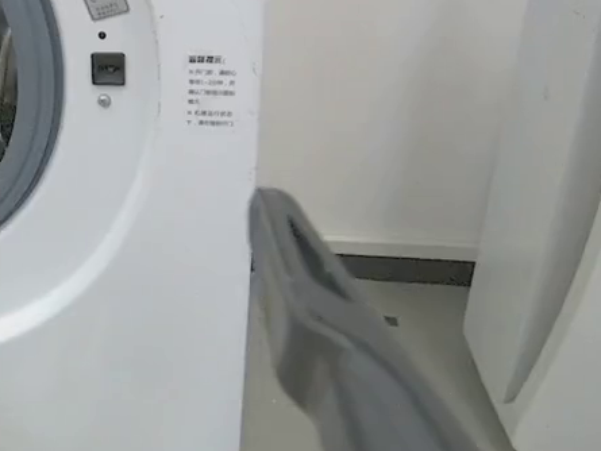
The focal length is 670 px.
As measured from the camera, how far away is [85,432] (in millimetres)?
537

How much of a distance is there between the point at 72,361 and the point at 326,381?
459 mm

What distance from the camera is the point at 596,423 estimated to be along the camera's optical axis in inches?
30.80

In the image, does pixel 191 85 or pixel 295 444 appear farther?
pixel 295 444

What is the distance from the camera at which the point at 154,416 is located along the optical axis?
53.2 cm

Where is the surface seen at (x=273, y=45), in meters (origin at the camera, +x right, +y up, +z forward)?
(-0.034, 0.243, 0.902)

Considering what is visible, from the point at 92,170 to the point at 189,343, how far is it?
14.9cm

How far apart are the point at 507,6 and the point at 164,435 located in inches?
26.48

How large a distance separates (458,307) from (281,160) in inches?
12.87

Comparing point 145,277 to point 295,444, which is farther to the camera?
point 295,444

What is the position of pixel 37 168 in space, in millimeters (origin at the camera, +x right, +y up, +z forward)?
(-181, 39, 438)

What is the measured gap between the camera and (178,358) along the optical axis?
0.504m

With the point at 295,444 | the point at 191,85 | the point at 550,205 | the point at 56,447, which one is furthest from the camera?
the point at 295,444

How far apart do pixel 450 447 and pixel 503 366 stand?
78.9 cm

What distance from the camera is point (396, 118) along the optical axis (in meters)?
0.961

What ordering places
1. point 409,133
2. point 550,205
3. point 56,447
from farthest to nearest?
point 409,133 > point 550,205 > point 56,447

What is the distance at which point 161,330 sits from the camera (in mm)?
490

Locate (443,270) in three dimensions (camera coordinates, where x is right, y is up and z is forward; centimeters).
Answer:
(20.0, -6.3, 107.8)

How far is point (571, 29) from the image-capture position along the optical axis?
646 mm

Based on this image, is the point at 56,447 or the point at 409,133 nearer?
the point at 56,447

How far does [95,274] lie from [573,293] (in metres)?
0.454

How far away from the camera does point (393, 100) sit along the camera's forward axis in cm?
95.0

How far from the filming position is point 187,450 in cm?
55.1
